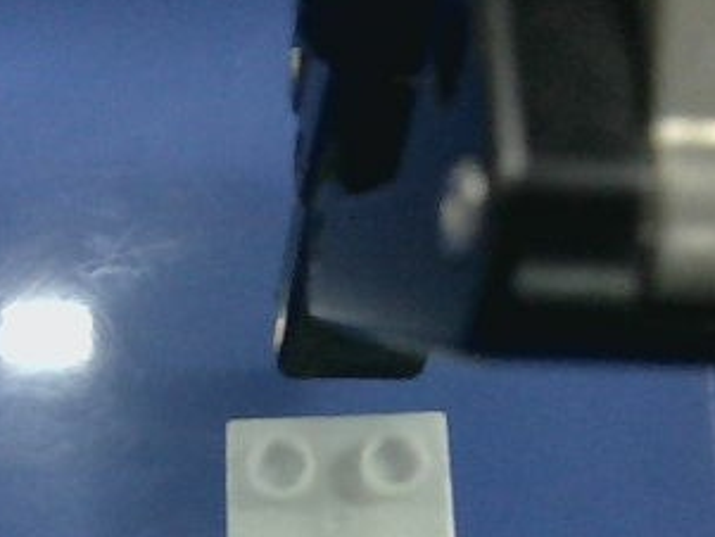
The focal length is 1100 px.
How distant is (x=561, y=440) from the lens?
178mm

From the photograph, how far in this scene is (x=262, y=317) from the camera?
0.610 feet

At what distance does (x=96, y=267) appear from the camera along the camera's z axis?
0.620ft

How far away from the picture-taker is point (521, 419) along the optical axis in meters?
0.179

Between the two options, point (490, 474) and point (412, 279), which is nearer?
point (412, 279)

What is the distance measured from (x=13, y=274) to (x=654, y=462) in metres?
0.111

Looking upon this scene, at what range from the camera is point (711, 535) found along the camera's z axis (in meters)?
0.172

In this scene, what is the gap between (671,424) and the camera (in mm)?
179

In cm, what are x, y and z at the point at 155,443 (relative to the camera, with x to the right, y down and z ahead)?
(-3.3, 2.8, 17.6)

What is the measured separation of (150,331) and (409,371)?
0.154 ft

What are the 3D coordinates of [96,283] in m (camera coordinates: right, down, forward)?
(-0.045, 0.003, 0.188)

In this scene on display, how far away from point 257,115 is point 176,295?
0.123ft

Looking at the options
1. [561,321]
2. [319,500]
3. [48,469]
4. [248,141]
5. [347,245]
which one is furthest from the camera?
[248,141]

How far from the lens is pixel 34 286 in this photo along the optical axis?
0.187m

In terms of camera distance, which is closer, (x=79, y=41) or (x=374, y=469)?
(x=374, y=469)

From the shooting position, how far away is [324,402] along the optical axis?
0.591 ft

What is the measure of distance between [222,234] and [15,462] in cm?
5.2

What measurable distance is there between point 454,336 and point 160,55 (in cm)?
15.8

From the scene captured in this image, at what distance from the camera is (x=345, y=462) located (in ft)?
0.505

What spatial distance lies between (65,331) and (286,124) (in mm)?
54

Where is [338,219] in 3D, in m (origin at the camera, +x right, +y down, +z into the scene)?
(-0.002, -0.004, 0.100)

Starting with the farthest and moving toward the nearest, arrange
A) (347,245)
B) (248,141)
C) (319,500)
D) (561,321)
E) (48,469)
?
(248,141) > (48,469) > (319,500) > (347,245) > (561,321)

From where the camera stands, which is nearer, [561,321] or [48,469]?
[561,321]
